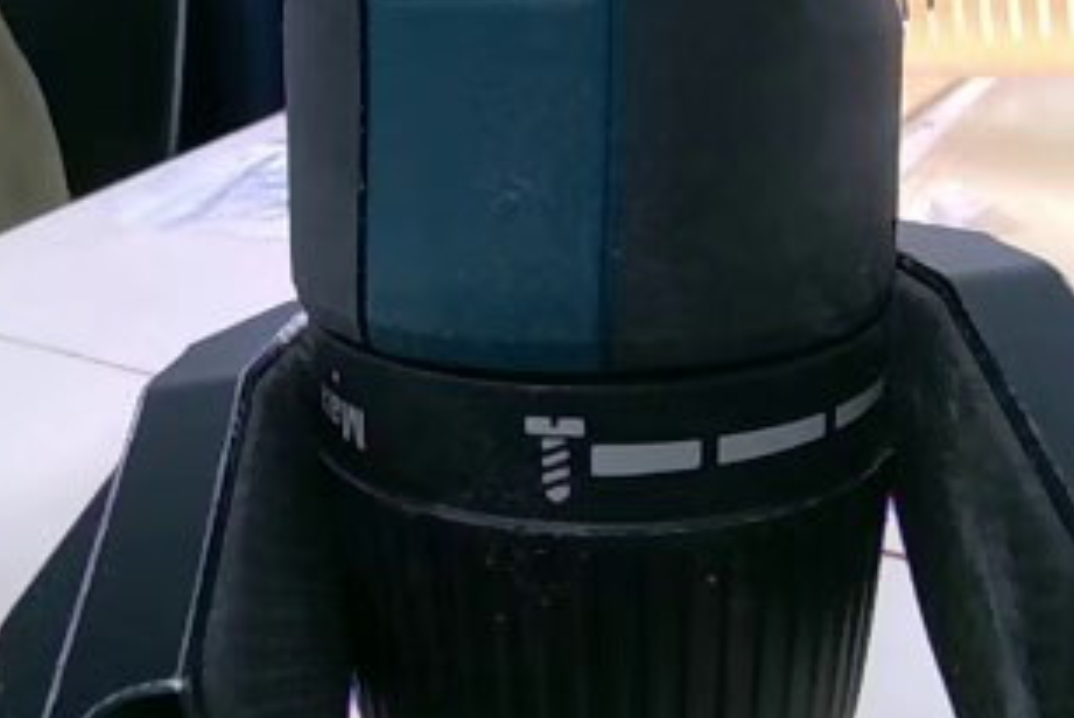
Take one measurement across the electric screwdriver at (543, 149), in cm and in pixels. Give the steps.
Real size ≈ 3.5 cm
Opposite edges: (292, 151), (894, 148)
Apparent size = √((894 - 292)² + (151 - 148)²) = 602 px
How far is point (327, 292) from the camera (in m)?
0.079
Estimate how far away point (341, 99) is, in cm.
7.6
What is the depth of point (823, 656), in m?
0.085
